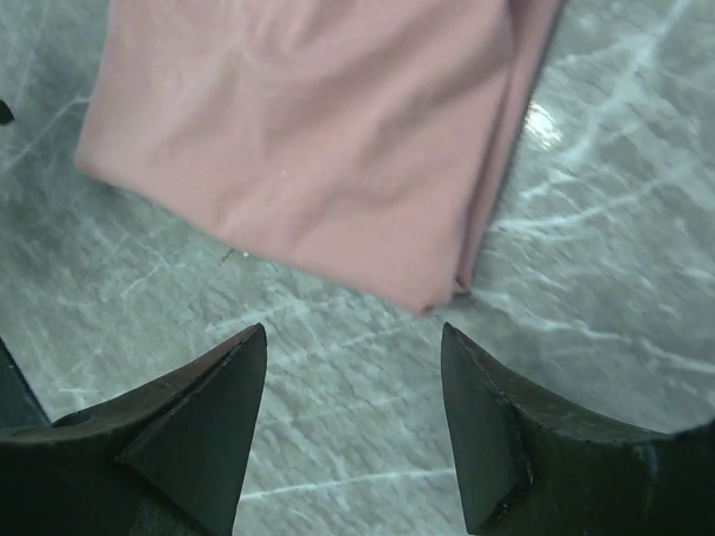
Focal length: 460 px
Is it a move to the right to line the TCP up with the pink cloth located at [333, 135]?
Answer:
No
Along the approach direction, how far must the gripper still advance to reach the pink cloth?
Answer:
10.2 cm
